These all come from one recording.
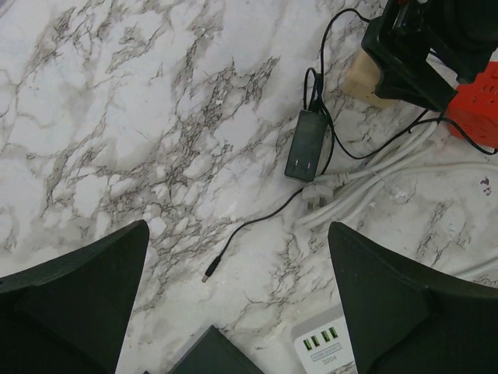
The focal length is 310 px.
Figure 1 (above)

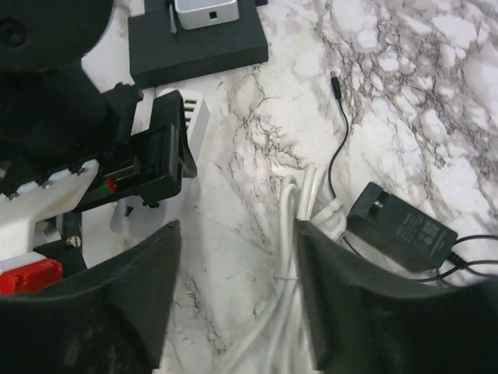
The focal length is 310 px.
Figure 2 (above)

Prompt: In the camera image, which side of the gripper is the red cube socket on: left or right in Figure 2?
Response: Left.

